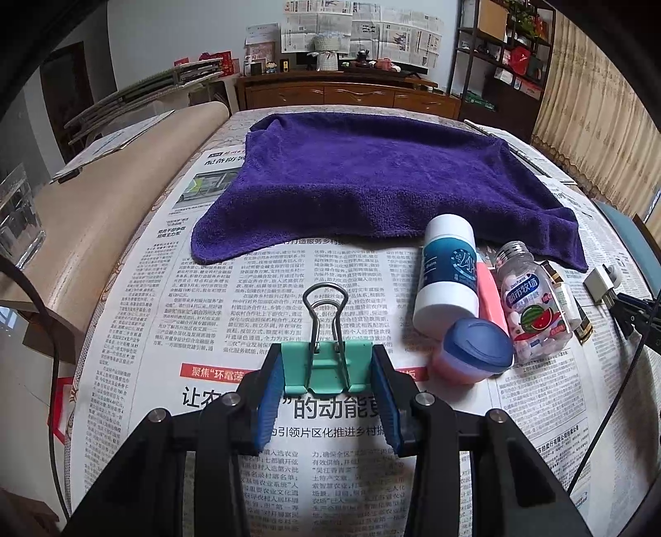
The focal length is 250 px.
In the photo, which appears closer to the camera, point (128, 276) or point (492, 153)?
point (128, 276)

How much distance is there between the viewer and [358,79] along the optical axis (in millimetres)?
1478

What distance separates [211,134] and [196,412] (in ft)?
1.46

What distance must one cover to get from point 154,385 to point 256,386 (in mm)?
83

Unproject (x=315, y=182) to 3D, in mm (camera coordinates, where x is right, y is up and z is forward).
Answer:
(-10, 97, 220)

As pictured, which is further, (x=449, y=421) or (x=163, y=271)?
(x=163, y=271)

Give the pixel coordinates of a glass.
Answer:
(17,223)

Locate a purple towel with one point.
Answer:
(372, 182)

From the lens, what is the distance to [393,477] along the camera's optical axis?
0.09m

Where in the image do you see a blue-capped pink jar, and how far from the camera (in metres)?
(475,351), 0.094 metres

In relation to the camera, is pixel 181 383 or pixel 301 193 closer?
pixel 181 383

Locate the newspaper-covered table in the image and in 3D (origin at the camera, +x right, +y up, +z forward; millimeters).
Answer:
(165, 331), at (-100, -27, 134)

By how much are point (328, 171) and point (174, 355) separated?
0.21m

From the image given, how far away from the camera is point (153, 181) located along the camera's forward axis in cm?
21.9

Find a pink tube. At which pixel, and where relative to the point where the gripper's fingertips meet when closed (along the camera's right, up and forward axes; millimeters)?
(490, 289), offset (106, 34, 10)

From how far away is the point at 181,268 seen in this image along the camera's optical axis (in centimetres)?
16.4

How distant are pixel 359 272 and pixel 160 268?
149 millimetres

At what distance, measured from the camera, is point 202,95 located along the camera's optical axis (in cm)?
137.1

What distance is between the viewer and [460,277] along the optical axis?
11.7 cm

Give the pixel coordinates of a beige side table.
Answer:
(103, 207)

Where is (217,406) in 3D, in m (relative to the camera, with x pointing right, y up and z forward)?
(-0.034, -0.037, 0.068)

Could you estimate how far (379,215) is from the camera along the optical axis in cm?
15.9

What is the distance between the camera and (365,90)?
1.52 m
